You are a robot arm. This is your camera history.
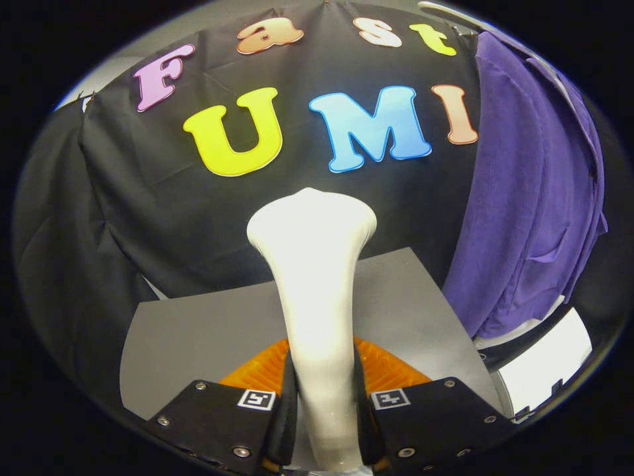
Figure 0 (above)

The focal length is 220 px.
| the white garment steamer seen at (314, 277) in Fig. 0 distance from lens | 4.7 inches |
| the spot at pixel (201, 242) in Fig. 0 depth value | 27.3 inches |
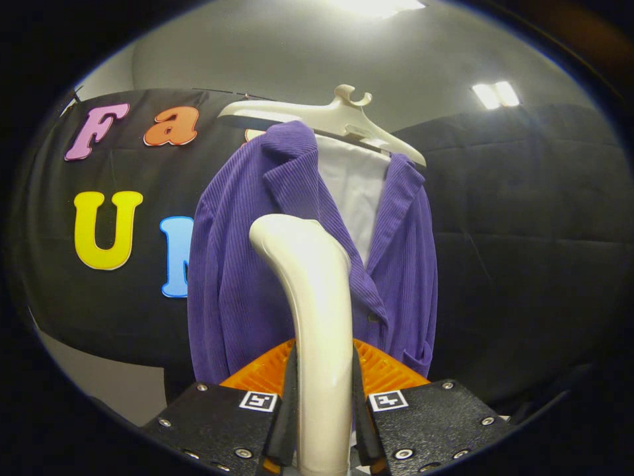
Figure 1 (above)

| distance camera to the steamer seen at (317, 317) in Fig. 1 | 4.3 inches |
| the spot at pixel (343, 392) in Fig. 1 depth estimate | 3.3 inches |
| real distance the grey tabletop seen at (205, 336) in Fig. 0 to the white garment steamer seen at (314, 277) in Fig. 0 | 9.2 inches |
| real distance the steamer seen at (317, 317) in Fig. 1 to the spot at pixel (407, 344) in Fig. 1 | 10.3 inches |
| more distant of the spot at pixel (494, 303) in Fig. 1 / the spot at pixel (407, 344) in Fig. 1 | the spot at pixel (494, 303) in Fig. 1 |
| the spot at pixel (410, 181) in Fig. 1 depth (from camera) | 11.6 inches |
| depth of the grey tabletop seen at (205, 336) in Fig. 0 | 9.5 inches |
